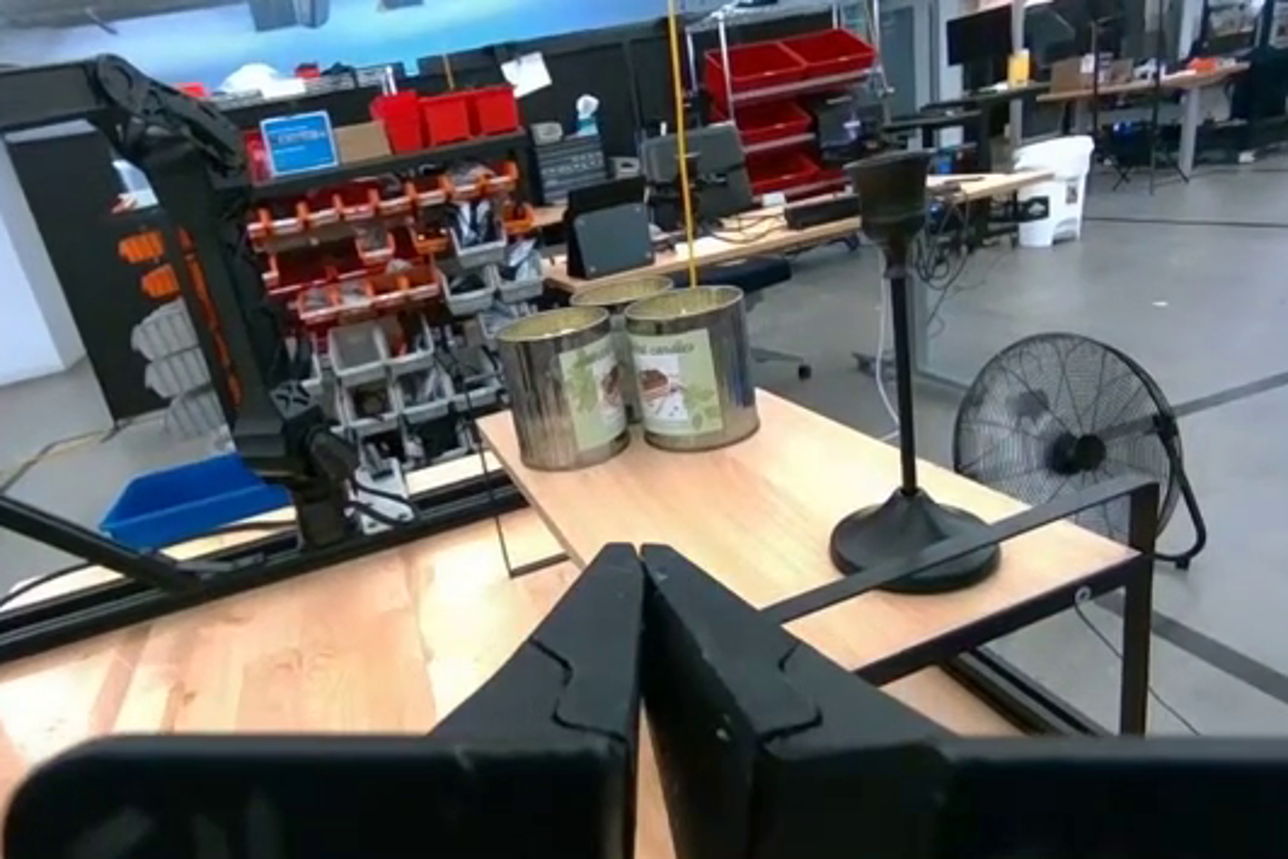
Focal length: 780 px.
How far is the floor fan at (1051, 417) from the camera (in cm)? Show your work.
Actual size ≈ 53.8 cm
Edge pixels: (974, 384), (1186, 474)
Size in the image = √((1186 − 974)² + (474 − 384)²) = 230 px
Distance from the camera = focal length × actual size ÷ size in the image = 780 × 53.8 ÷ 230 = 182.5 cm
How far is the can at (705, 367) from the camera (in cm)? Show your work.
Actual size ≈ 7.3 cm
Edge pixels: (635, 377), (750, 361)
Size in the image = √((750 − 635)² + (377 − 361)²) = 116 px
Distance from the camera = focal length × actual size ÷ size in the image = 780 × 7.3 ÷ 116 = 49.1 cm
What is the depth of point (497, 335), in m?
0.52
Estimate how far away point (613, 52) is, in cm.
528.0
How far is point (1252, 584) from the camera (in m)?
1.75
